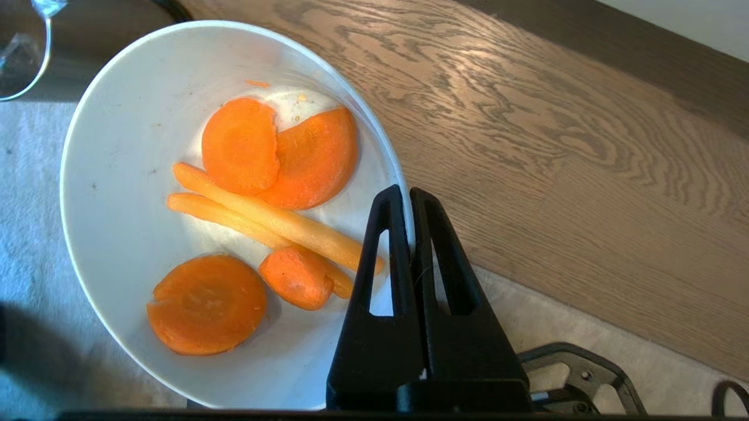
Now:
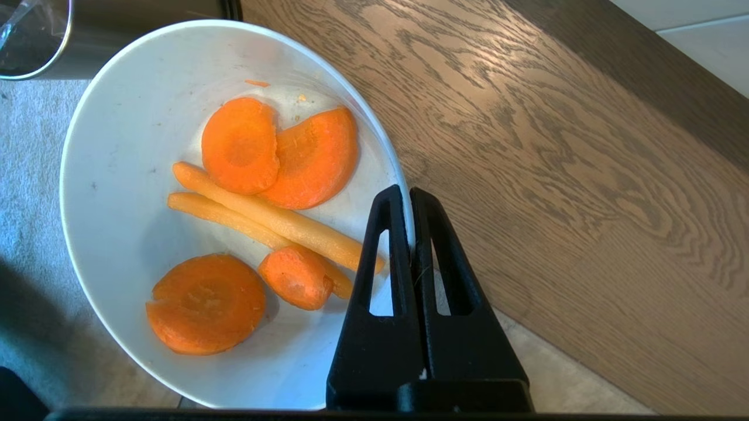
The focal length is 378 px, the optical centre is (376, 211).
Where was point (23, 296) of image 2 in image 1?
[40, 341]
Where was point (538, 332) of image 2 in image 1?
[522, 282]
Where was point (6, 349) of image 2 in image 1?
[28, 400]
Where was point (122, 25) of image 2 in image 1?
[93, 47]
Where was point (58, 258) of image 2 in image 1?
[69, 295]
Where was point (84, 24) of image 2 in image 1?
[59, 50]
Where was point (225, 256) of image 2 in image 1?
moved
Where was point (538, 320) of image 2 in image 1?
[520, 269]
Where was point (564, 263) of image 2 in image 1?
[529, 208]
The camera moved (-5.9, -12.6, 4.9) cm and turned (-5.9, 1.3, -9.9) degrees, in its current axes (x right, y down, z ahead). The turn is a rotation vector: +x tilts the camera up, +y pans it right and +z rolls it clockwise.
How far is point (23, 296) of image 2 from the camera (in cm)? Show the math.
Match in image 1: (40, 341)
Lens distortion: small
Without the rotation = (40, 341) rotated by (5.9, -1.3, 9.9) degrees = (18, 242)
Parallax in y = 242 - 296 = -54 px
Pixels from centre = 242 - 211 = 31 px
Depth = (focal length * move down - pixels from centre * move ahead) / parallax = (378 * (-12.6) - 31 * 4.9) / (-54) = (-4762.8 - 151.9) / (-54) = -4914.7 / (-54) = 91.0 cm
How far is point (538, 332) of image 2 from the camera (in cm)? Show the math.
Match in image 1: (522, 282)
Lens distortion: small
Without the rotation = (522, 282) rotated by (5.9, -1.3, 9.9) degrees = (499, 265)
Parallax in y = 265 - 332 = -67 px
Pixels from centre = 265 - 211 = 54 px
Depth = (focal length * move down - pixels from centre * move ahead) / parallax = (378 * (-12.6) - 54 * 4.9) / (-67) = (-4762.8 - 264.6) / (-67) = -5027.4 / (-67) = 75.0 cm
